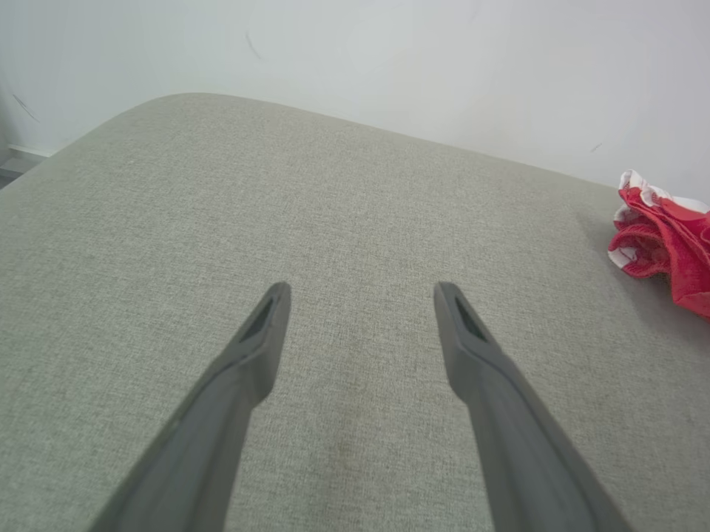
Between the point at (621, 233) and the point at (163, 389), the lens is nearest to the point at (163, 389).
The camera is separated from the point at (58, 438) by 15 cm.
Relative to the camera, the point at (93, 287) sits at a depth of 20 cm.
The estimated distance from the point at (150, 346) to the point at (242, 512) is 9 cm.
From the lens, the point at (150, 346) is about 19 cm away.
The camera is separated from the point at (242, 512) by 15 cm.
